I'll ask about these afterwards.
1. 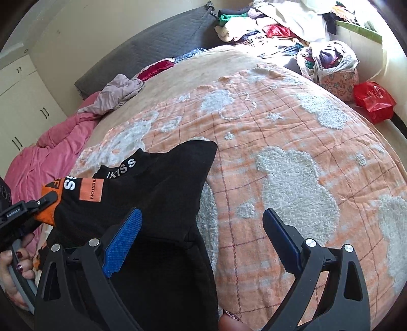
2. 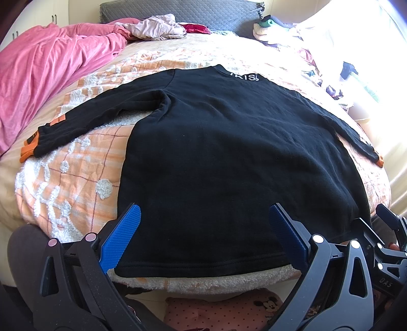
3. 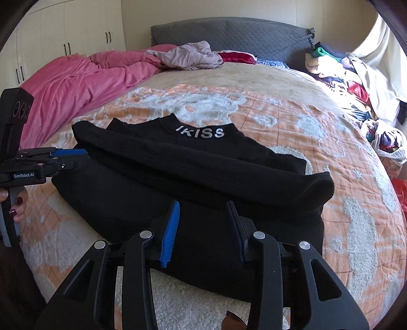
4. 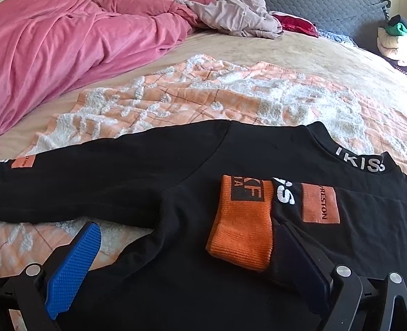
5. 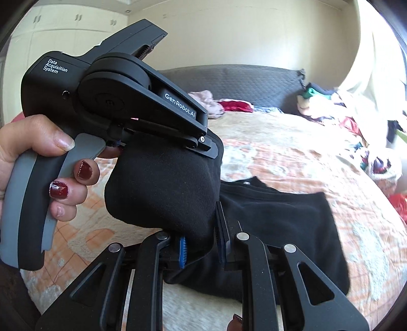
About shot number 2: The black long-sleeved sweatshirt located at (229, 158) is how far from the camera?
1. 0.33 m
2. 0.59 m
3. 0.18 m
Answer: 3
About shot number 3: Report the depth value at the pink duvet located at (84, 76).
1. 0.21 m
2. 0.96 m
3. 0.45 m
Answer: 3
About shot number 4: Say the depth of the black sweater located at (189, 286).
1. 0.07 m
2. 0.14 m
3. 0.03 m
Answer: 2
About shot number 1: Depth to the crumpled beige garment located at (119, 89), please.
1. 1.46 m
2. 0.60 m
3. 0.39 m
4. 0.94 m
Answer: 4
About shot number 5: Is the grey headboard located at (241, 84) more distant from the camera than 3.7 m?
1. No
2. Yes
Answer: 1
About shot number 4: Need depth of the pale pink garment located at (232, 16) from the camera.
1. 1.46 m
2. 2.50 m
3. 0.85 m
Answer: 3
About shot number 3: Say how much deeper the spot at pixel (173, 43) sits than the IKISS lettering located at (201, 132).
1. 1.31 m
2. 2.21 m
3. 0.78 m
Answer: 1
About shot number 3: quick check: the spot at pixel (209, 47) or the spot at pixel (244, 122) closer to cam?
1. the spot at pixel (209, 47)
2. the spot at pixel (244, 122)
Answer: 2
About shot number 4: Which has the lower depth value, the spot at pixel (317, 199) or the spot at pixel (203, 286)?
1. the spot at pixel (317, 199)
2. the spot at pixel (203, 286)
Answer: 2
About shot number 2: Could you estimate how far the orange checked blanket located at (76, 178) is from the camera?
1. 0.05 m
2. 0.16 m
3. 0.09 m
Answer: 2
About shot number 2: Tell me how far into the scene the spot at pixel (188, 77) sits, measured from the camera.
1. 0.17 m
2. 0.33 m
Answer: 2
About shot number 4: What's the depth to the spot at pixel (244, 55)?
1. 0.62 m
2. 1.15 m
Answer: 1
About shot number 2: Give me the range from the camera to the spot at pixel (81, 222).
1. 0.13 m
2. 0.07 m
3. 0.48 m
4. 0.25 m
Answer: 1
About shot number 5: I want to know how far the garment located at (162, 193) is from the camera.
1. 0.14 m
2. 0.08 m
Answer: 2
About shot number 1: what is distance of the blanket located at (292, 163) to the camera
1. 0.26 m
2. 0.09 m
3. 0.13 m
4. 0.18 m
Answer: 4
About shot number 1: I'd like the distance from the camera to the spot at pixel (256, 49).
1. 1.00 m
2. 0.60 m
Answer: 1
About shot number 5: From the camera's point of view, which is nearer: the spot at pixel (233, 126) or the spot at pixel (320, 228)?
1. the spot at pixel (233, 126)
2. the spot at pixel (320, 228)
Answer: 2
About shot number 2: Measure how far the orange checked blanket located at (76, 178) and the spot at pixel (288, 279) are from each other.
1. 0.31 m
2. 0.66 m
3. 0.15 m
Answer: 1
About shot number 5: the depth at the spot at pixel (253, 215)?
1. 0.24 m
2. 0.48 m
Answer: 1
